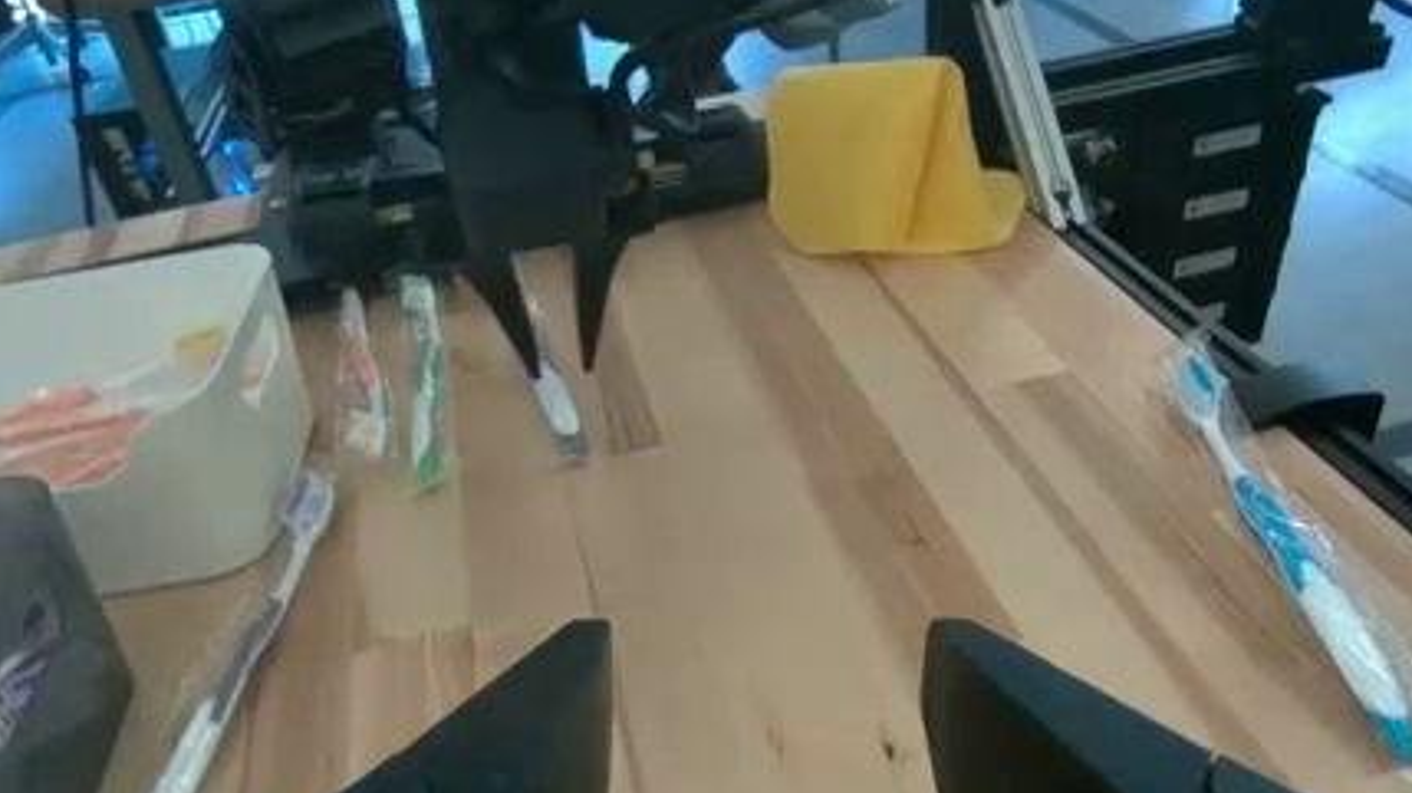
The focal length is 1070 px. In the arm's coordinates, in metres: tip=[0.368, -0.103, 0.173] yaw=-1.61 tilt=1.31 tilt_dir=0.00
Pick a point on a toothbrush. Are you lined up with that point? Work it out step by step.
Toothbrush: at (561, 416)
Spot straight below the gripper: below the image
Error right in the image ≈ -0.091 m
Error up in the image ≈ 0.319 m
Image right, in the arm's axes = (cos(yaw), sin(yaw)) = (cos(-1.61), sin(-1.61)) = (-0.039, -0.999)
Image up, in the arm's axes = (-sin(yaw), cos(yaw)) = (0.999, -0.039)
Move = error right * image right + error up * image up = -0.091 * (-0.039, -0.999) + 0.319 * (0.999, -0.039) = (0.322, 0.078) m
Target = tip + move = (0.368, -0.103) + (0.322, 0.078) = (0.690, -0.025) m
Distance to move = sqrt(0.322^2 + 0.078^2) = 0.331 m
Lined up (within 0.02 m)? 0.331 >= 0.02, so no
